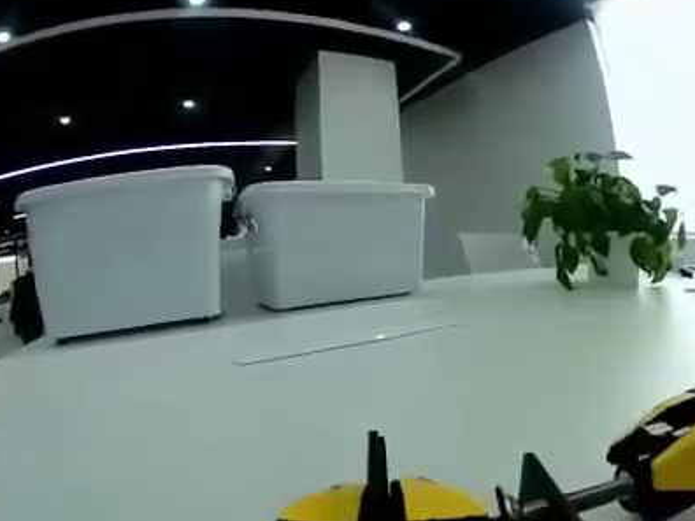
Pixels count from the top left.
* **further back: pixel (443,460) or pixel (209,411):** Pixel (209,411).
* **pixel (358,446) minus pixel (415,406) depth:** -4.6 centimeters.
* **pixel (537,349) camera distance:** 32.4 centimeters.
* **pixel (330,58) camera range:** 292.6 centimeters.
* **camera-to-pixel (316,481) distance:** 15.3 centimeters.
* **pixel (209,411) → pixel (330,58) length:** 328.1 centimeters.
